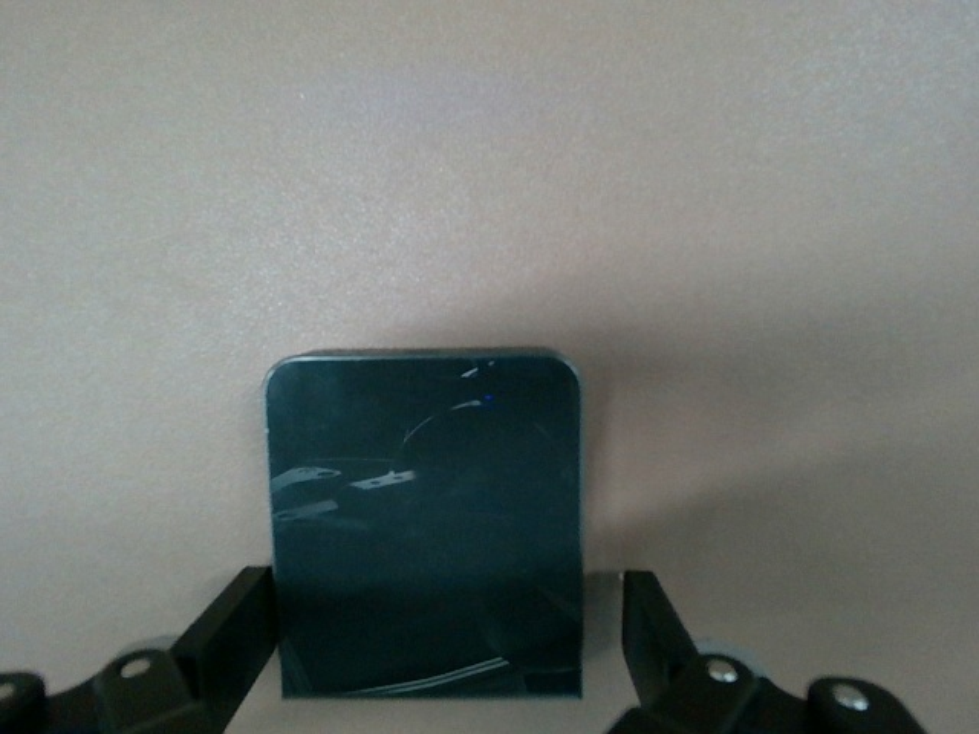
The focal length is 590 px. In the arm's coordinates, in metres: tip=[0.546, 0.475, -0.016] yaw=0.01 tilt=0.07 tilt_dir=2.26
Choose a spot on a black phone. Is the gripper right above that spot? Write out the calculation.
Black phone: pixel (427, 526)
Spot straight below the gripper: (454, 584)
Offset right in the image ≈ -0.004 m
Offset up in the image ≈ 0.025 m
Image right, in the arm's axes = (cos(yaw), sin(yaw)) = (cos(0.01), sin(0.01)) = (1.000, 0.010)
Image up, in the arm's axes = (-sin(yaw), cos(yaw)) = (-0.010, 1.000)
Move = offset right × image right + offset up × image up = -0.004 × (1.000, 0.010) + 0.025 × (-0.010, 1.000) = (-0.004, 0.025) m
Goal = tip + move = (0.546, 0.475) + (-0.004, 0.025) = (0.542, 0.500) m
Length of the move = √((-0.004)² + 0.025²) = 0.025 m
Lined up (within 0.02 m)? 0.025 ≥ 0.02, so no
